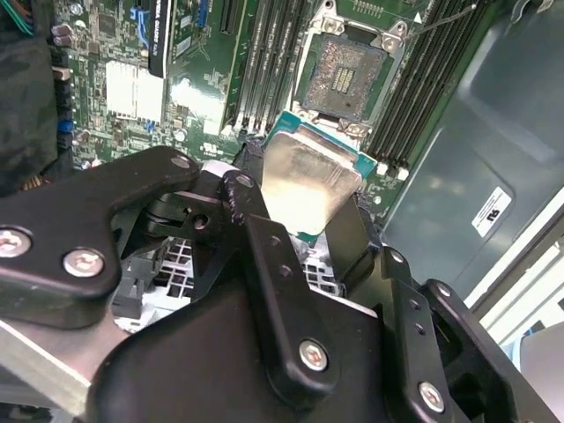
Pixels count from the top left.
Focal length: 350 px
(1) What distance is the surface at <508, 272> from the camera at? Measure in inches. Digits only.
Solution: 7.6
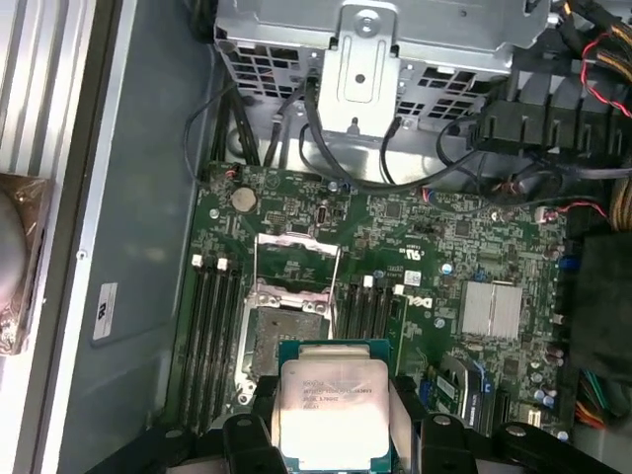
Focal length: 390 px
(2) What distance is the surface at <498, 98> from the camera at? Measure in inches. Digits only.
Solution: 10.0
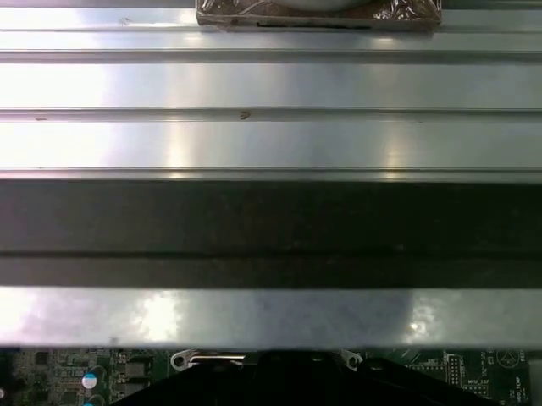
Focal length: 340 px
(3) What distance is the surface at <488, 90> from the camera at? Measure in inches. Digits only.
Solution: 8.7
